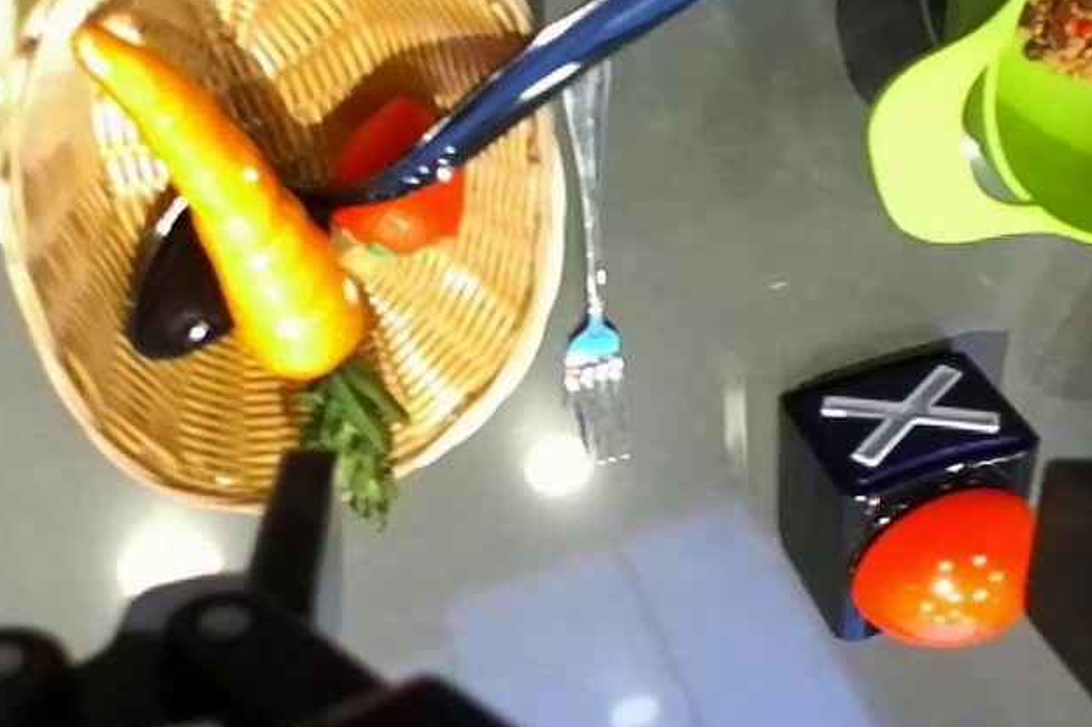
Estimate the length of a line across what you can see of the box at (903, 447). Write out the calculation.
Real span ~ 13.1 cm
Endpoints: (785, 553), (984, 375)
Span in the image = sqrt((984 - 785)**2 + (553 - 375)**2) = 267 px
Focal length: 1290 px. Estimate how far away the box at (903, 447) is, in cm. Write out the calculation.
Distance = focal length * real span / span in the image = 1290 * 13.1 / 267 = 63.3 cm
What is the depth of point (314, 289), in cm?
47.5
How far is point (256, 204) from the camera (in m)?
0.44
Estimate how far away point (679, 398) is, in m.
0.61
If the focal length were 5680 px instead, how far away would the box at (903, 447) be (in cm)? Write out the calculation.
Distance = focal length * real span / span in the image = 5680 * 13.1 / 267 = 278.7 cm
